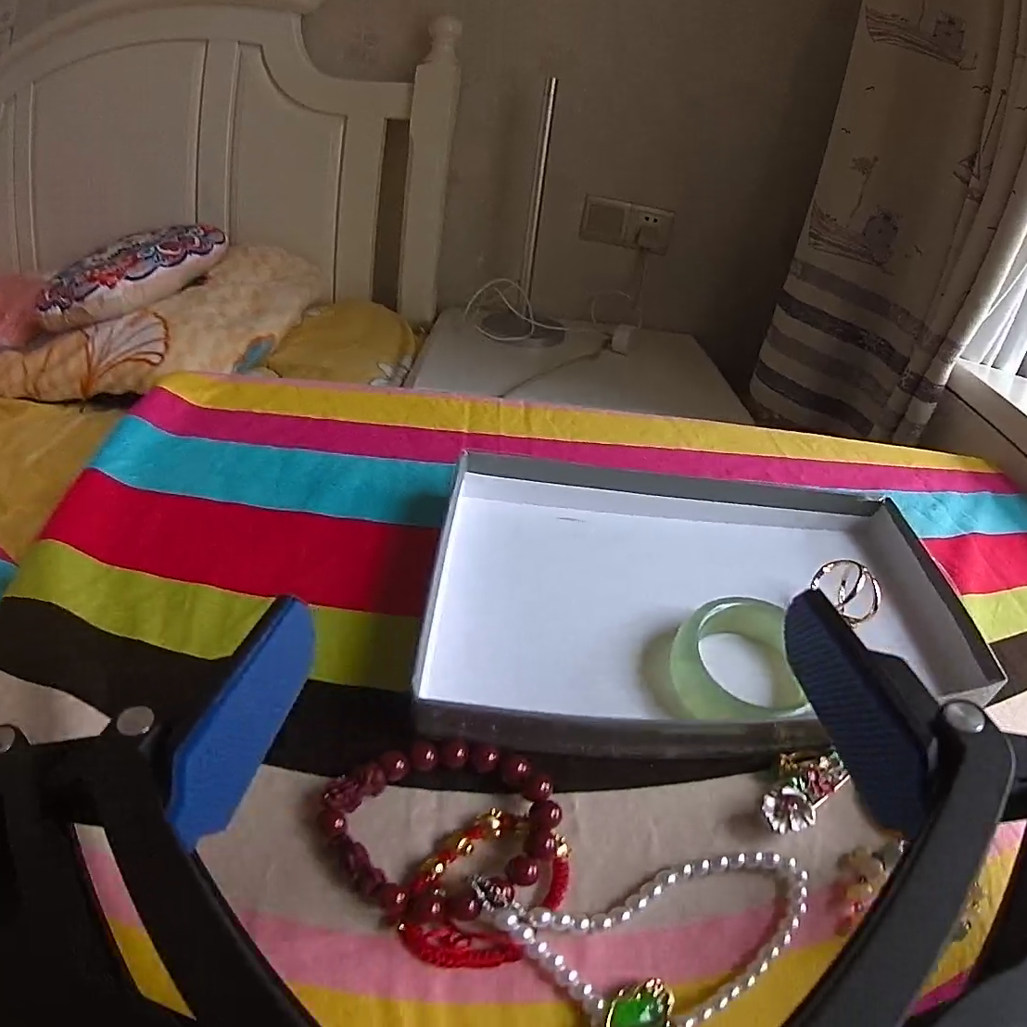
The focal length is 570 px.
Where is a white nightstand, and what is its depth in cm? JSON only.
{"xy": [663, 375], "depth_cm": 93.9}
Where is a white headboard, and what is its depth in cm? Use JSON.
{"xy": [158, 103], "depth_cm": 80.2}
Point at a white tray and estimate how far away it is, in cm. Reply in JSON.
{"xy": [570, 576], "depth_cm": 29.3}
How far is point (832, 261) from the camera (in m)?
0.775
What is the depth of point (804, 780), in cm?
18.7
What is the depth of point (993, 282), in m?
0.498
